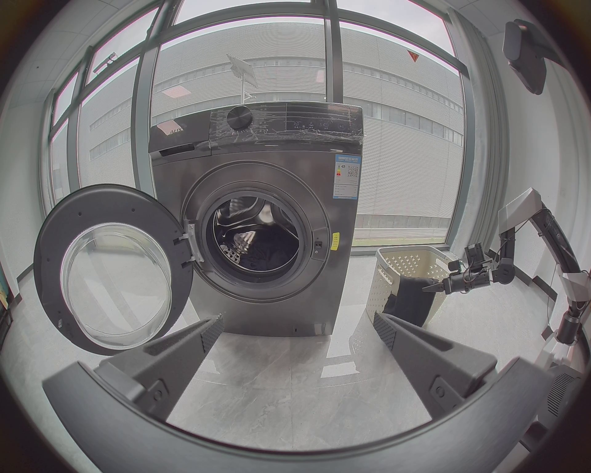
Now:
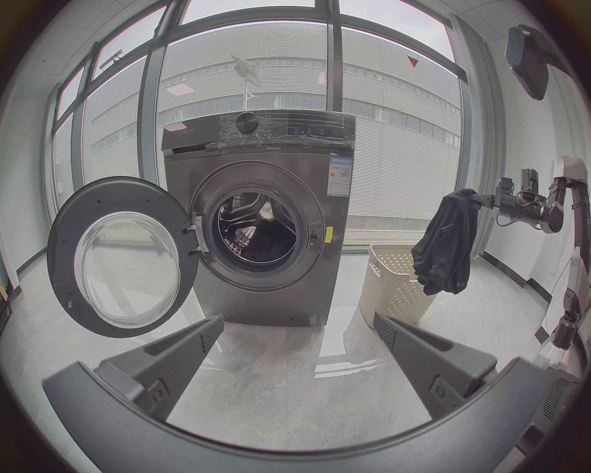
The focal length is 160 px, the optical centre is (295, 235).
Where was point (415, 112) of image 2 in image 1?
[417, 108]
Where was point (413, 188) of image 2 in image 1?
[417, 186]
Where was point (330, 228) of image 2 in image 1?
[336, 234]
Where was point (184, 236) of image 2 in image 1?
[176, 247]
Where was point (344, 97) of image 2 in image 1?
[344, 95]
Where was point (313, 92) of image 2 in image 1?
[311, 91]
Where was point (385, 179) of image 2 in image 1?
[389, 178]
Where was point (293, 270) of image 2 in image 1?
[296, 280]
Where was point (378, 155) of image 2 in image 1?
[381, 153]
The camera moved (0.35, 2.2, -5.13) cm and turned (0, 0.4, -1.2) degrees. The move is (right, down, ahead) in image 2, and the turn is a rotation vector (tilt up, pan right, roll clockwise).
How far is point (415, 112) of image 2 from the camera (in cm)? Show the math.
Match in image 1: (417, 108)
Lens distortion: too large to triangulate
Estimated depth ≈ 93.8 cm
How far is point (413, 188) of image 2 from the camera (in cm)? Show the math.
Match in image 1: (417, 186)
Lens distortion: too large to triangulate
Estimated depth ≈ 121.4 cm
